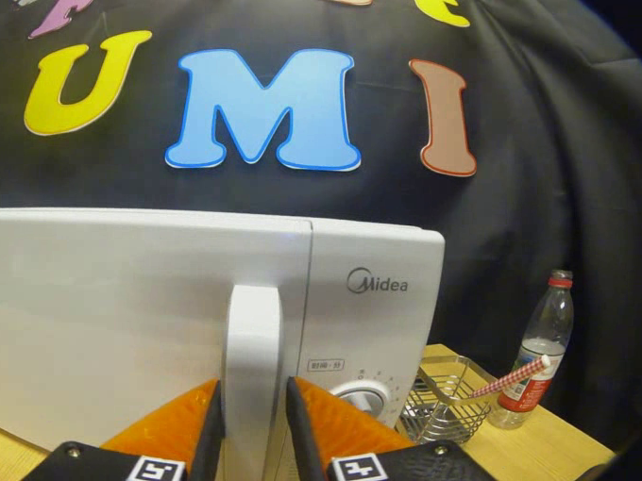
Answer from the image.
Let me check the distance from the white microwave at pixel (382, 323) to the white vertical door handle at pixel (251, 333). Answer in meters. Answer: 0.066 m.
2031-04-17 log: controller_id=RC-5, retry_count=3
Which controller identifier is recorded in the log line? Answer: RC-5
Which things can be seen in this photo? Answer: In view are a microwave, a wire basket, a plastic bottle, a red-and-white patterned stick, colourful letters on a dark backdrop, a wooden surface and the gripper's orange and black fingers.
Given 0.29 m, is the white microwave at pixel (382, 323) nearer the camera than that? Yes or no? Answer: Yes.
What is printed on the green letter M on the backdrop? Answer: The letter M is blue rather than green, and nothing appears to be printed on it.
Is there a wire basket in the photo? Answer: Yes, there is.
